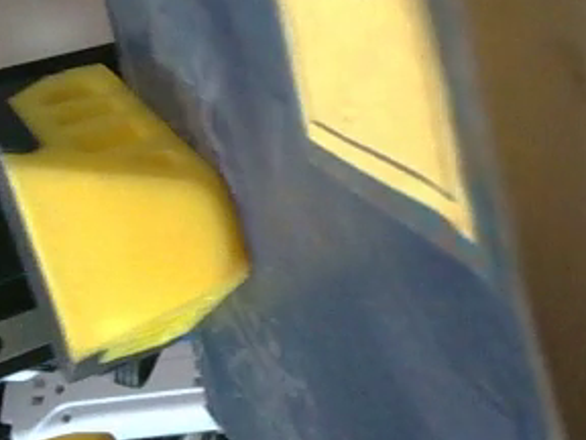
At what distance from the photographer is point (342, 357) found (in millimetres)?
86

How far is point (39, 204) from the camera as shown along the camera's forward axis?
0.410 ft

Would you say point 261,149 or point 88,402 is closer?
point 261,149

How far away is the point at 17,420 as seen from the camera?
19.48 inches

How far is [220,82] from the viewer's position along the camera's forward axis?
9.9cm

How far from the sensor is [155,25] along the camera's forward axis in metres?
0.119

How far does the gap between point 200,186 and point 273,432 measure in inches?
1.65

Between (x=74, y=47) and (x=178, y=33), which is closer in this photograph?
(x=178, y=33)

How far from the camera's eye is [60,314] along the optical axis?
0.423 ft

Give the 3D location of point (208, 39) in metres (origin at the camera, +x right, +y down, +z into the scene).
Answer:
(-0.010, -0.022, 0.098)

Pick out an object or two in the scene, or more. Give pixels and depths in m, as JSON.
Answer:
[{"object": "cover", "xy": [350, 369], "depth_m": 0.085}]

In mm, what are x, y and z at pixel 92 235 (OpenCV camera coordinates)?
(-29, 2, 123)

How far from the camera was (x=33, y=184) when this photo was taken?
0.408 feet

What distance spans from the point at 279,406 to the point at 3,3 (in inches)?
4.23

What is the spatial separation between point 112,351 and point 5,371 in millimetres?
64

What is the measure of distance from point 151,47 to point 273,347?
0.049 m

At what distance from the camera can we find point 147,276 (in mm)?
122
